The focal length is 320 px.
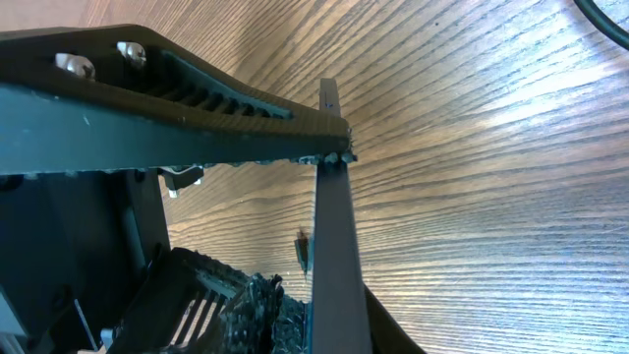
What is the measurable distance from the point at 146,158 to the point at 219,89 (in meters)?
0.033

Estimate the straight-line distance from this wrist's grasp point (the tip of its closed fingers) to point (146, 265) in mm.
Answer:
79

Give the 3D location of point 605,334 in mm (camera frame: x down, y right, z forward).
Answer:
(82, 152, 164)

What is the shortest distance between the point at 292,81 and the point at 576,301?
23.6 centimetres

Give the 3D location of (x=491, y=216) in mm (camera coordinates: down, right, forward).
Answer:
(25, 107, 188)

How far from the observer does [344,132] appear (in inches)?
3.21

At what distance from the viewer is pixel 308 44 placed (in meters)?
0.251

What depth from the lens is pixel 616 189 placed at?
15.2cm

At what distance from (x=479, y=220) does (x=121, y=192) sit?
0.621ft

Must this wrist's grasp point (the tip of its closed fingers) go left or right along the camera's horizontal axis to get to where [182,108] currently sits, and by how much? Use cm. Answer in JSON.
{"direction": "left", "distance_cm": 2.7}

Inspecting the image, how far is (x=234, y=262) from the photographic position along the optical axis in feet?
1.200

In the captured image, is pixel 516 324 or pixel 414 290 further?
pixel 414 290

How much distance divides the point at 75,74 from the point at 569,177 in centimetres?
20.6

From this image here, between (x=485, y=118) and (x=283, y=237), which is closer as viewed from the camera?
(x=485, y=118)

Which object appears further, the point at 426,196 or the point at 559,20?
the point at 426,196

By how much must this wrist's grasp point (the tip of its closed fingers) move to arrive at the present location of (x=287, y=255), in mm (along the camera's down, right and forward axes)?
(42, -23, 213)

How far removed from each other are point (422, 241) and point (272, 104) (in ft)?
0.560

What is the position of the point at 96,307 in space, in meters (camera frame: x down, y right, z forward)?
(0.046, -0.075, 0.110)

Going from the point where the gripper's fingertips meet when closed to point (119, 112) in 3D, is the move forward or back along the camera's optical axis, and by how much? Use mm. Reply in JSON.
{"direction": "back", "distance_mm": 35}

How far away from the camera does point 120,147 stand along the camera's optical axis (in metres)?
0.063

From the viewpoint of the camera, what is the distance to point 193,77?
0.091 m

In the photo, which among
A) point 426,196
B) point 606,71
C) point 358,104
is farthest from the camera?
point 358,104

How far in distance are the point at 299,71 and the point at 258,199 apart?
0.430 feet

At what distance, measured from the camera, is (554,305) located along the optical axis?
0.176m

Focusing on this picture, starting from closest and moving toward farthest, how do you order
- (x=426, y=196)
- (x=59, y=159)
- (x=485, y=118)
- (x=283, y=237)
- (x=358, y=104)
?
(x=59, y=159), (x=485, y=118), (x=426, y=196), (x=358, y=104), (x=283, y=237)

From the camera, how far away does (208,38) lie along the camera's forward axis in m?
0.328

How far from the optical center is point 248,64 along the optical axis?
0.974ft
